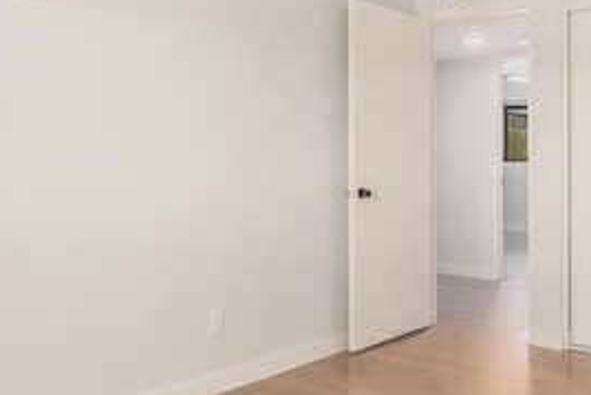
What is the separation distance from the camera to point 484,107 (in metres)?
6.44

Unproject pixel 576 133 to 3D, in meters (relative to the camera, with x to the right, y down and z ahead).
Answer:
(1.71, -0.39, 3.70)

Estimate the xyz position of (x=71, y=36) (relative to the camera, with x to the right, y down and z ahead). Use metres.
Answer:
(-0.87, -0.66, 2.90)

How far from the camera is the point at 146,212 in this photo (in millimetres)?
3139

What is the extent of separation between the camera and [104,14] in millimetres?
2989

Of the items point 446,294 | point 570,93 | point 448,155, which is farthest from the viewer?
point 448,155

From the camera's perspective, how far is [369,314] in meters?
4.01

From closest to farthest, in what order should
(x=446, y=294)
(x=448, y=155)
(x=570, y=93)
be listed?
(x=570, y=93), (x=446, y=294), (x=448, y=155)

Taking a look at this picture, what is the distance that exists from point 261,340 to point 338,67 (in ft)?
5.41

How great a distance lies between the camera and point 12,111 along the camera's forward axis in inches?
109

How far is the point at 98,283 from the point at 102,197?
14.3 inches

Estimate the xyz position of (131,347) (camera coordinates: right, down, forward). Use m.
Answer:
(-0.69, 0.66, 3.13)

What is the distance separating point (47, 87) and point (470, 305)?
11.7 ft

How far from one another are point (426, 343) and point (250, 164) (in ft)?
5.39

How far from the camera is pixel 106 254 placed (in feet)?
9.92

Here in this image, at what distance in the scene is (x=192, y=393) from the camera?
333 centimetres

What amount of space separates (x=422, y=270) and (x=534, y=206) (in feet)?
3.00

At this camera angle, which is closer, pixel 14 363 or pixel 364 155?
pixel 14 363

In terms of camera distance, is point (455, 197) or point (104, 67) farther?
point (455, 197)

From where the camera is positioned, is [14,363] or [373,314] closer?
[14,363]

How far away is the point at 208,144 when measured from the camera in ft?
11.0

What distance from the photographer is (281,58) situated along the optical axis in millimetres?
3653

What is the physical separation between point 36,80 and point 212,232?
1.04 m
